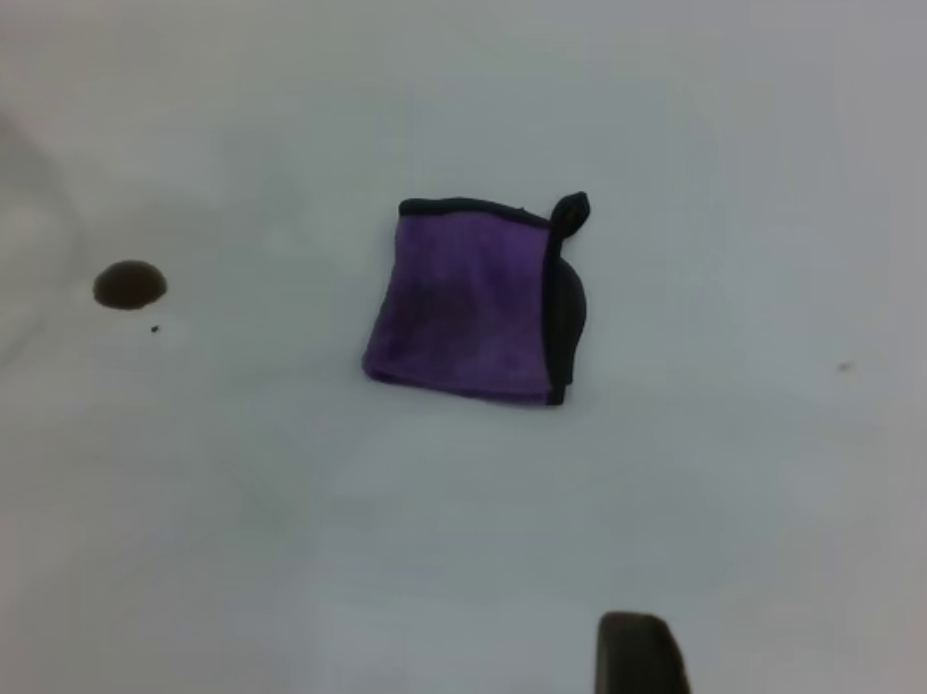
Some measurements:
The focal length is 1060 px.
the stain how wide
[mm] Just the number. 41
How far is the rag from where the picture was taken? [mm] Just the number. 580
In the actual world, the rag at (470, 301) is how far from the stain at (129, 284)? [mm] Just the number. 192
